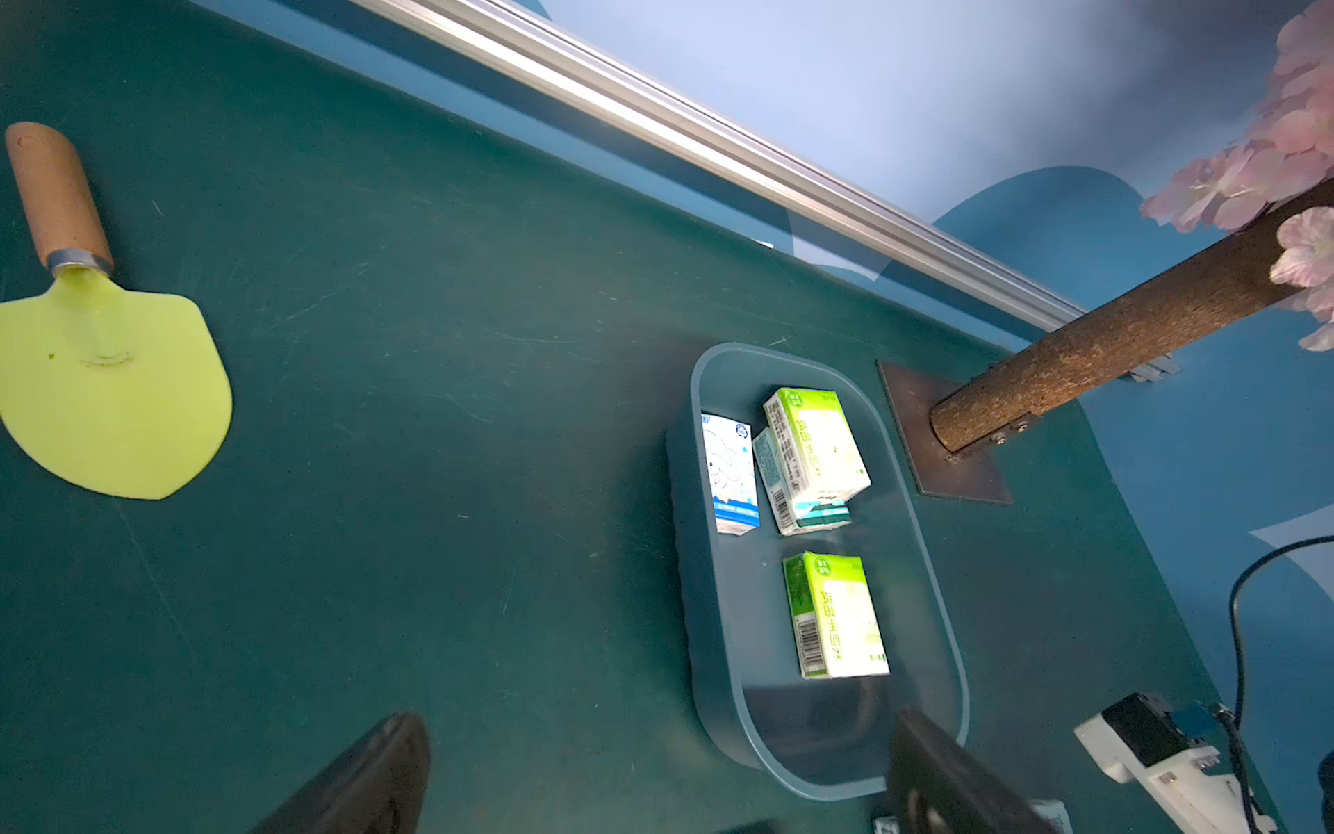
Input: Which way would a fan aimed from the light-blue packet at (728,474) at the green trowel push the air, right or left as seen by the camera?
A: right B: left
Output: B: left
Input: Trimming a strip off just one side edge, which side, right or left, would you crop to cut out the green trowel but keep the light-blue packet at (728,474)?
A: right B: left
Output: B: left
Input: Pulled directly away from the camera, would the green trowel lead the way ahead of the tilted green packet at (816,447)?
A: yes B: no
Output: B: no
